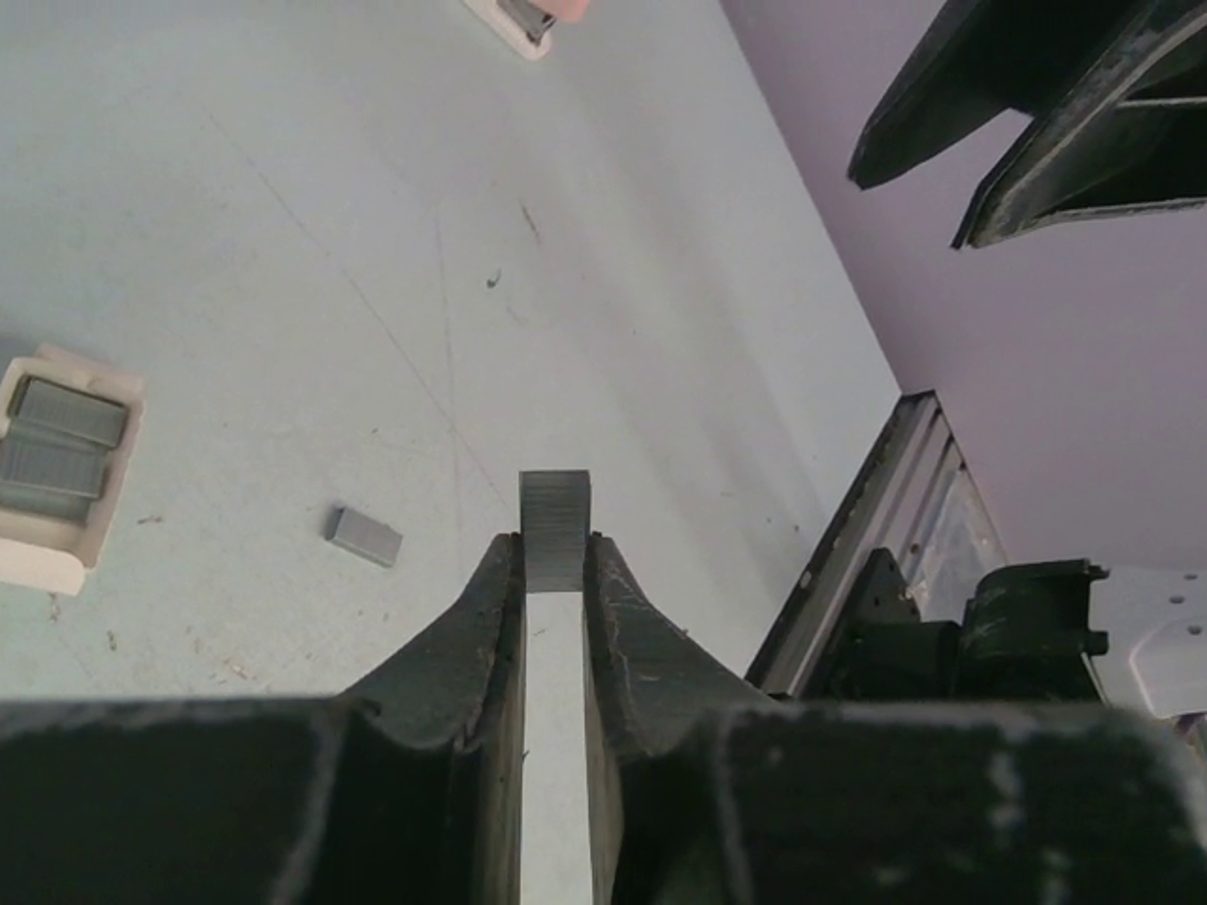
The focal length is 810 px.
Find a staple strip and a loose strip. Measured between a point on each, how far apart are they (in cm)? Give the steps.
Staple strip: at (553, 498), depth ≈ 14.2 cm
Loose strip: at (366, 538), depth ≈ 29.6 cm
Gap in the image plane ≈ 7.4 cm
Depth gap = 29.6 − 14.2 = 15.4 cm
Straight-line distance = √(gap in the image plane² + depth gap²) = √(7.4² + 15.4²) = 17.1 cm
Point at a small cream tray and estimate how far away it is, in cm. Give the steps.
Location: (16, 562)
Opposite edges: (9, 582), (87, 359)
Apparent size = √((87 − 9)² + (582 − 359)²) = 236 px
Physical size ≈ 6.6 cm
Distance from the camera = focal length × physical size ÷ apparent size = 810 × 6.6 ÷ 236 = 22.7 cm
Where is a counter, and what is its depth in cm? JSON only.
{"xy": [329, 227], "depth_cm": 31.9}
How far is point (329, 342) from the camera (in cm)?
30.8
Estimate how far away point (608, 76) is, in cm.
47.8
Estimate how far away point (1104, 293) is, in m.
0.612
